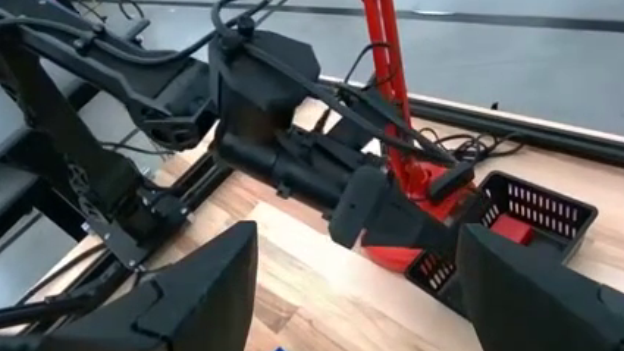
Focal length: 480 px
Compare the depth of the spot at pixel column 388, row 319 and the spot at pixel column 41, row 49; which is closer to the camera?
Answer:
The spot at pixel column 41, row 49.
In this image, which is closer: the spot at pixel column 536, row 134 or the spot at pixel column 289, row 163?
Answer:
The spot at pixel column 289, row 163.
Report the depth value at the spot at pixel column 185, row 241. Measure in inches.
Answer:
28.8 in.
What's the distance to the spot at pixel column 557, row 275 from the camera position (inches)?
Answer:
3.0 in.
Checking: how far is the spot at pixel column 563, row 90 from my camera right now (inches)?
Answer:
71.2 in.
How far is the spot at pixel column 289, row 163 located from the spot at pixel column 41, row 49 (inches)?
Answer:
9.8 in.
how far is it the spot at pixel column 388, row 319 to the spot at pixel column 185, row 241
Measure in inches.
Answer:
14.1 in.
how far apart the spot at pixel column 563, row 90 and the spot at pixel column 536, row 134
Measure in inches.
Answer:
57.2 in.
